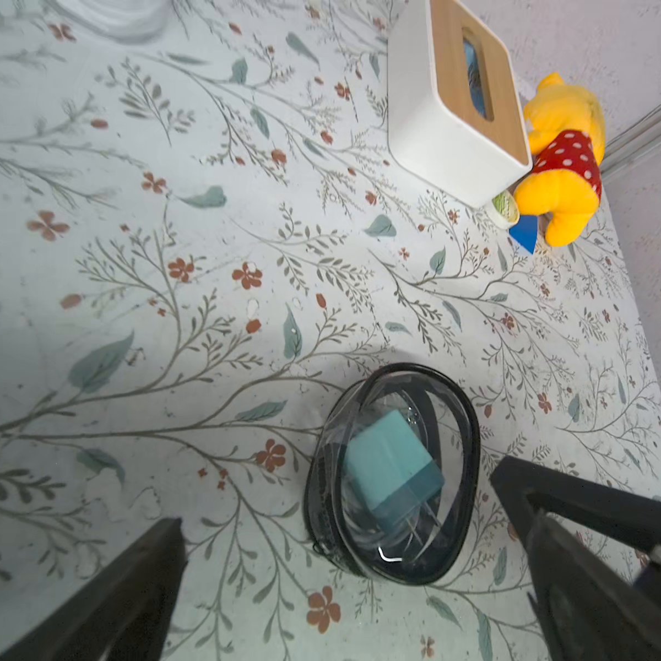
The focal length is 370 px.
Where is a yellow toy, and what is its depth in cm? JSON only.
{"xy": [561, 187], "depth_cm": 39.4}
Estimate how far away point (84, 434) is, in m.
0.151
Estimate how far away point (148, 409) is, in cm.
16.6
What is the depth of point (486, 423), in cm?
28.1
